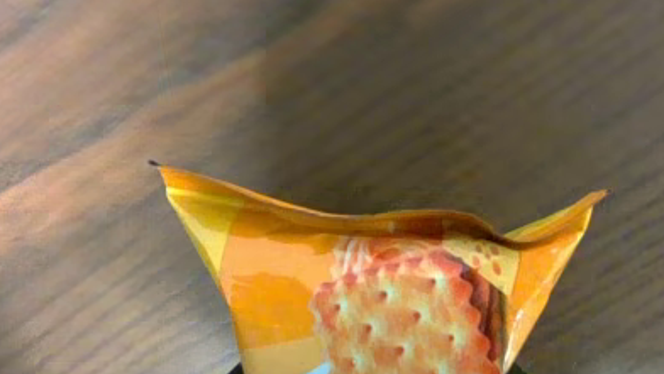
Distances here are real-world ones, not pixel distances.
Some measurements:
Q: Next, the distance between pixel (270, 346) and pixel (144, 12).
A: 8.6 cm.
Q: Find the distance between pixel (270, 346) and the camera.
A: 7.6 cm.
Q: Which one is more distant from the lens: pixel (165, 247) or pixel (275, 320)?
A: Pixel (165, 247).
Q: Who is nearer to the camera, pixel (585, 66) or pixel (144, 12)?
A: Pixel (585, 66).
